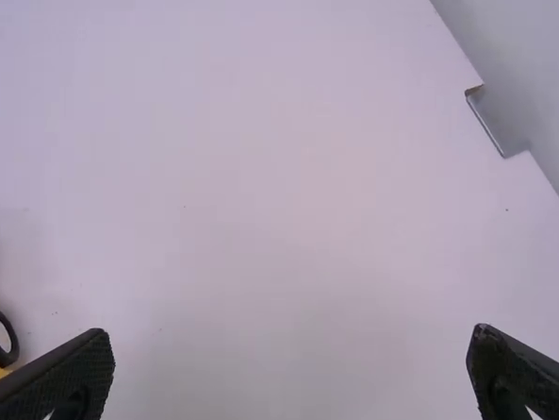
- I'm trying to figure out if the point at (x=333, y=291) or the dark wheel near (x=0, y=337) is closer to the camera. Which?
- The dark wheel near (x=0, y=337).
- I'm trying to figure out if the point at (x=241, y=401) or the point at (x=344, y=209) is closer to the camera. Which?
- The point at (x=241, y=401).
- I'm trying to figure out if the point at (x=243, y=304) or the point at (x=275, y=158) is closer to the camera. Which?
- The point at (x=243, y=304).
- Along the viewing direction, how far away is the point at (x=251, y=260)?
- 20.9 cm.
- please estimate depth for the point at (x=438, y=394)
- 21.0 cm.
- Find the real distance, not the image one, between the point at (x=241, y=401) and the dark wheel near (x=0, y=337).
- 11.0 cm.
